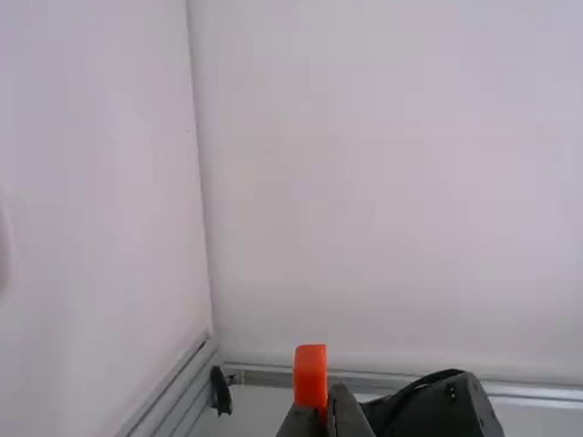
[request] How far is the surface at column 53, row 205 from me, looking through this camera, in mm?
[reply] 533 millimeters, roughly.
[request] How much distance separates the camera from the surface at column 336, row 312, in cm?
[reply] Roughly 95.5 centimeters from the viewpoint.
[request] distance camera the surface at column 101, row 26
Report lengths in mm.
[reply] Roughly 625 millimeters from the viewpoint.
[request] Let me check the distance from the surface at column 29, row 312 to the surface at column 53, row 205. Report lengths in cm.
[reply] Around 12.0 centimeters.
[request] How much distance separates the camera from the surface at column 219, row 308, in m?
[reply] 1.005 meters.
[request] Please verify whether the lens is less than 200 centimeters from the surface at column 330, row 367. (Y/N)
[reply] Y
